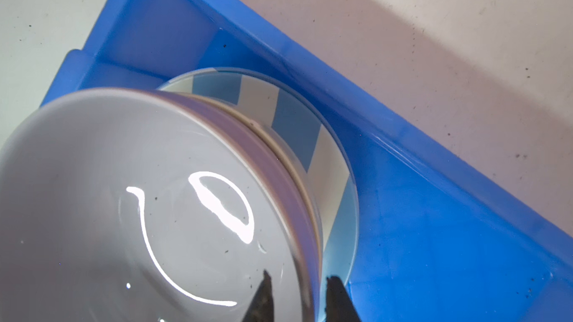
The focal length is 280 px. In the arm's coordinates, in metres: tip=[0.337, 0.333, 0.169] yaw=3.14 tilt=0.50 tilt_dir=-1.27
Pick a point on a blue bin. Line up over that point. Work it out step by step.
Blue bin: pixel (485, 300)
Spot straight below the gripper: (296, 292)
Offset right in the image ≈ 0.126 m
Offset up in the image ≈ -0.074 m
Image right, in the arm's axes = (cos(yaw), sin(yaw)) = (cos(3.14), sin(3.14)) = (-1.000, 0.002)
Image up, in the arm's axes = (-sin(yaw), cos(yaw)) = (-0.002, -1.000)
Move = offset right · image right + offset up · image up = 0.126 · (-1.000, 0.002) + (-0.074) · (-0.002, -1.000) = (-0.126, 0.074) m
New position = tip + move = (0.337, 0.333) + (-0.126, 0.074) = (0.211, 0.407) m
Length of the move = √((-0.126)² + 0.074²) = 0.146 m
Lined up already (within 0.02 m)? 0.146 ≥ 0.02, so no
